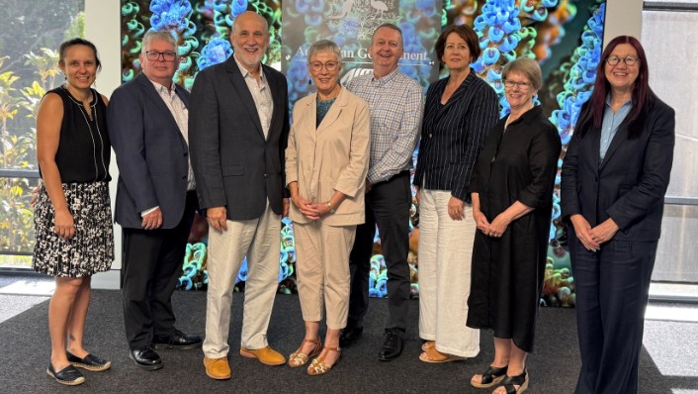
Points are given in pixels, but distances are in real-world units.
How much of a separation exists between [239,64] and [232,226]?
813 millimetres

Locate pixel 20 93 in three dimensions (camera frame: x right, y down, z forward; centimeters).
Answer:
(-261, -82, 571)

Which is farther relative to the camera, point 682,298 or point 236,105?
point 682,298

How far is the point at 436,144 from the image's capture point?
3.82 m

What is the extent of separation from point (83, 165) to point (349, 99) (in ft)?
4.46

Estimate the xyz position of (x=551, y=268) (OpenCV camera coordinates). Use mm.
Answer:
(1490, 528, 5309)

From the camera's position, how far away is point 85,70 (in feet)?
11.5

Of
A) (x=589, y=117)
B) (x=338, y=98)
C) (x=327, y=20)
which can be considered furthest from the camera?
(x=327, y=20)

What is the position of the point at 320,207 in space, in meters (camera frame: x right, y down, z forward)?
(-0.14, 0.05, 3.68)

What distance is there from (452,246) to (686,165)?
2.81 meters

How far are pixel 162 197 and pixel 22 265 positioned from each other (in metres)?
2.84

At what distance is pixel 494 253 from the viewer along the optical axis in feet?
11.4

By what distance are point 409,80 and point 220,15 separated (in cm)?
189

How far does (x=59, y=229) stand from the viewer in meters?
3.44

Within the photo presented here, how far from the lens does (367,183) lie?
3.96 m

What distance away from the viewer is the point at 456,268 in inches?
150

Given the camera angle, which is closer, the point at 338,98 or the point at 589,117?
the point at 589,117

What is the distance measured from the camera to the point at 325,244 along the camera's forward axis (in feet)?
12.4

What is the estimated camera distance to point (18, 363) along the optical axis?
3.79 metres

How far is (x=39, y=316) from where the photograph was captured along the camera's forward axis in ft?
15.4

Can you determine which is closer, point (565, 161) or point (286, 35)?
point (565, 161)

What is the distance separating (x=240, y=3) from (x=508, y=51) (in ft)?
6.38

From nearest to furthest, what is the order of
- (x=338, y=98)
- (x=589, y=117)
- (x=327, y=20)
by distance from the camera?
1. (x=589, y=117)
2. (x=338, y=98)
3. (x=327, y=20)
